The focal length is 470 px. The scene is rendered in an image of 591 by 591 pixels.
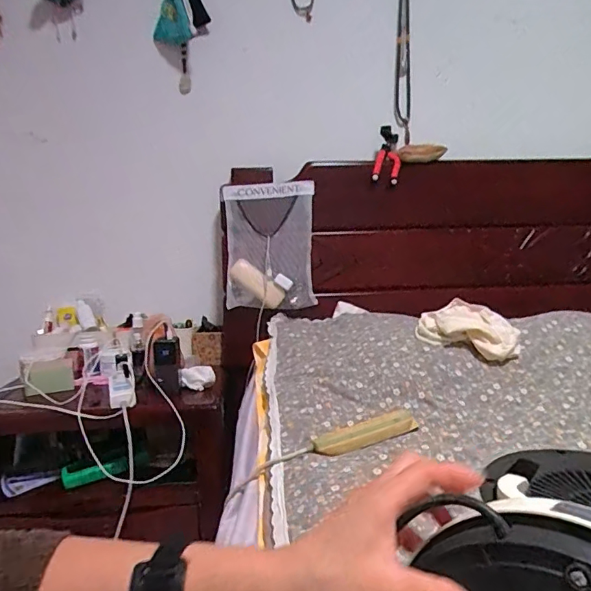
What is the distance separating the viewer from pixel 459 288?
1337 millimetres

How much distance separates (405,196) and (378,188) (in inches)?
3.35

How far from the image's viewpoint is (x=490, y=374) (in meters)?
0.923

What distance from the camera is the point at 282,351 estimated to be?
117.5 cm

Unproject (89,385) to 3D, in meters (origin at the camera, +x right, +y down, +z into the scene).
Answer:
(-0.551, 0.242, 1.248)

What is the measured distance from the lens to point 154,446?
1.207 meters

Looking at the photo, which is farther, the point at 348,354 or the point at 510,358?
the point at 348,354

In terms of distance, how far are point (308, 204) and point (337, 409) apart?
2.211ft

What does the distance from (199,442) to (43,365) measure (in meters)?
0.481

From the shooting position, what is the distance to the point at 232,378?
141.7 centimetres

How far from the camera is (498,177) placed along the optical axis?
137.7 cm

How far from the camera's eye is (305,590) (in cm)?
29.0

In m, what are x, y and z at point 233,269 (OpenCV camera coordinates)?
(-0.171, -0.072, 1.284)

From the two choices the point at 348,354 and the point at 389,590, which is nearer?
the point at 389,590

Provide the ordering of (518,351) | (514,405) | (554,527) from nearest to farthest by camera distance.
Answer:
(554,527) → (514,405) → (518,351)

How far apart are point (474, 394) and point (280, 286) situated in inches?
24.26

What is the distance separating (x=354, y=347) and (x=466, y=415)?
298 millimetres

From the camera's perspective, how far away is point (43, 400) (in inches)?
43.54

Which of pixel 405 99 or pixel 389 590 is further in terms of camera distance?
pixel 405 99

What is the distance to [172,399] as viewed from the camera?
1106 millimetres

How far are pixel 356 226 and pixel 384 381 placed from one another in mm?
590

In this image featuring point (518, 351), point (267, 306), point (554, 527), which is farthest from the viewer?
point (267, 306)

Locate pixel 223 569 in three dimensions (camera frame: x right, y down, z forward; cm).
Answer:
(-4.8, 18.0, 30.7)
